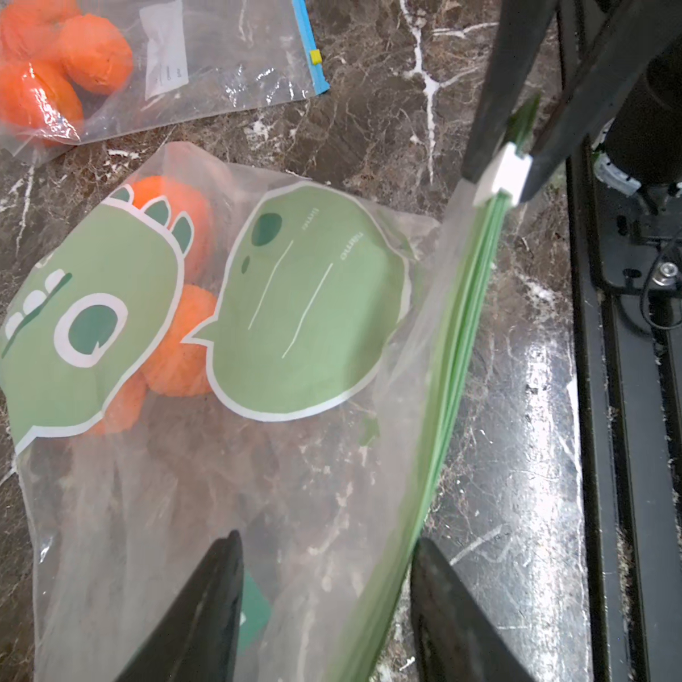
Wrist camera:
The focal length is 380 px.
Is it a move to the right to line the TCP up with the round orange at [29, 91]? (Y/N) -> N
Along the approach direction, how far must the gripper still advance to reach the round orange at [29, 91]? -> about 341 mm
Which direction, up or down in its own view, must the hand go to point right at the round orange at [29, 91]? -> up
